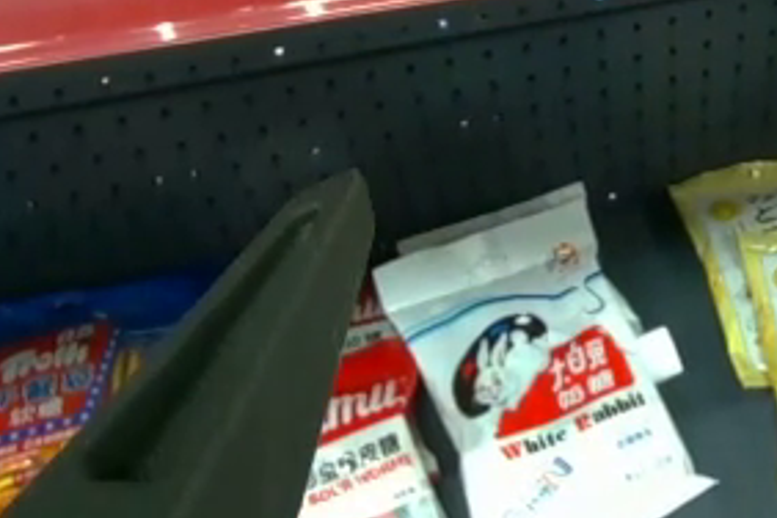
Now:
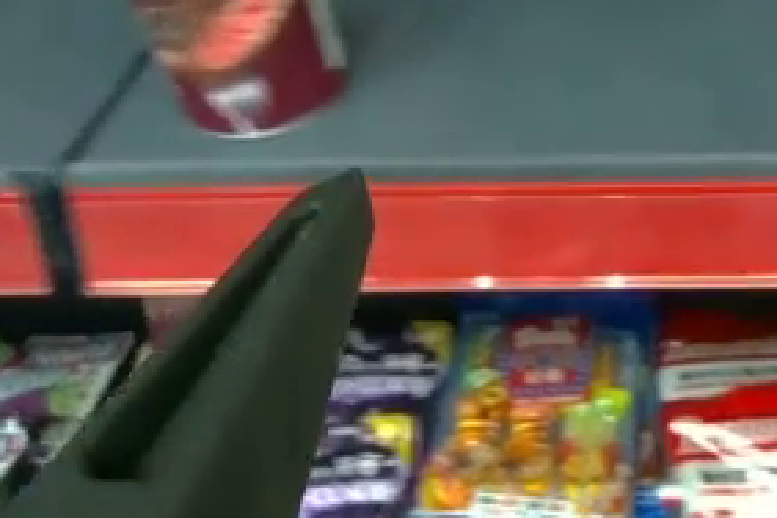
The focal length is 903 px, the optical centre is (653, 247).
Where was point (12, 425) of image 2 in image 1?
out of view
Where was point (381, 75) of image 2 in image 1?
out of view
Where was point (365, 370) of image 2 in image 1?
out of view
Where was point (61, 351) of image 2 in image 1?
out of view
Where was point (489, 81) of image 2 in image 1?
out of view
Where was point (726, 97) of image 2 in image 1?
out of view
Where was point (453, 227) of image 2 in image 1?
out of view
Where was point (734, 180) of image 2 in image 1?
out of view
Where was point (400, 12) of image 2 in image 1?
out of view
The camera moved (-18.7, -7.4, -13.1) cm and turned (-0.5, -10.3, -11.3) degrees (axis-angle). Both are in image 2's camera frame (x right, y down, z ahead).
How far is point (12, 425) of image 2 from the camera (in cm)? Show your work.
Same point in image 1: out of view, so can't triangulate
Depth: about 70.3 cm
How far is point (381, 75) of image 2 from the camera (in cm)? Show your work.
Same point in image 1: out of view, so can't triangulate
Depth: about 36.9 cm
